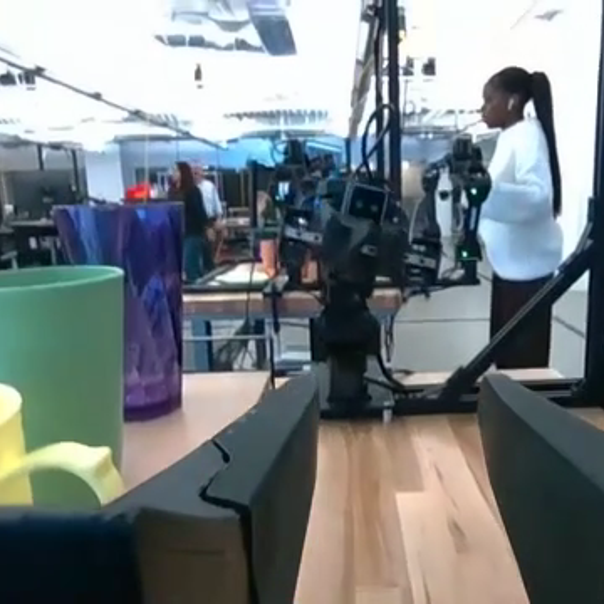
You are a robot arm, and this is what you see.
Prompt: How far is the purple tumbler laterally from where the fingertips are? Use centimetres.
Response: left by 18.0 centimeters

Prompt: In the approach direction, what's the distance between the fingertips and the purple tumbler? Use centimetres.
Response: 27.2 centimeters

